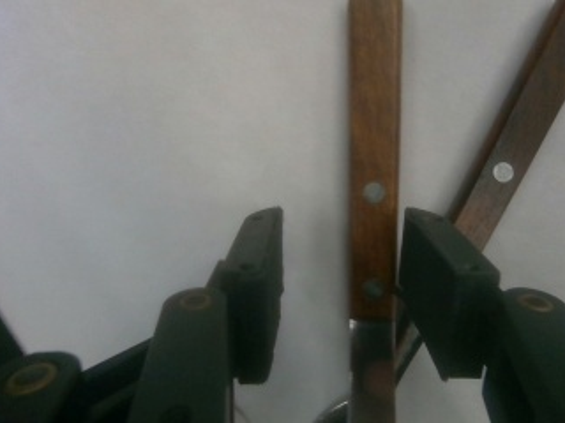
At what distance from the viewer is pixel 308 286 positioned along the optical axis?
0.121 meters

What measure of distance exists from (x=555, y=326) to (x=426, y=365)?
0.067 metres

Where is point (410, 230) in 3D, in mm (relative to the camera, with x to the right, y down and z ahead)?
(30, 4, 88)

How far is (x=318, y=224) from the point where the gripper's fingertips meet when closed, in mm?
11

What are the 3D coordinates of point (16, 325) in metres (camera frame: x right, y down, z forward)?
(-0.084, 0.036, 0.126)

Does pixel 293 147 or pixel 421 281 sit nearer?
pixel 421 281

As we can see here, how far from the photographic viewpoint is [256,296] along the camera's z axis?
0.070 metres

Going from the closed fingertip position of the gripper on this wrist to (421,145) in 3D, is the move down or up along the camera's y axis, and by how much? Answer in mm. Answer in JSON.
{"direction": "up", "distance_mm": 30}

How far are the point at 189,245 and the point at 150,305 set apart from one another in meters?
0.023

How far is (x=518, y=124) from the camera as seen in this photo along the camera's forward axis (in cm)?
10.8

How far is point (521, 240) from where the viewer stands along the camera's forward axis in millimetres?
116

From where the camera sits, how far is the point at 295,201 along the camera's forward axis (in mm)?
121

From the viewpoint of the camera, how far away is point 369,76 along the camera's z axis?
94mm

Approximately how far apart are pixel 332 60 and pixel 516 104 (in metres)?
0.057

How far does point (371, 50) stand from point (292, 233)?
0.189ft

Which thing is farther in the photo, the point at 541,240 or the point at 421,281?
the point at 541,240

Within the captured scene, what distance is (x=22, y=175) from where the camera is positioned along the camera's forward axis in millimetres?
127

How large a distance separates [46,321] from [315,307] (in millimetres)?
85

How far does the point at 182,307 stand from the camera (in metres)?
0.067

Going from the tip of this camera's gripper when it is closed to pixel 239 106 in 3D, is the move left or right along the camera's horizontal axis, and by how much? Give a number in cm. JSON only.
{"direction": "left", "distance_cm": 3.0}

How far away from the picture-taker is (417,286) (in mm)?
83

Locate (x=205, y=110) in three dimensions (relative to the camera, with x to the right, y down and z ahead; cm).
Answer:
(-2.4, -3.2, 12.3)

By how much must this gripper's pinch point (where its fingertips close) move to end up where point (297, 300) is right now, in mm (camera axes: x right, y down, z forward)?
(-12, 20, 9)

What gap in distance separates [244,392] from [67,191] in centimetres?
8.5
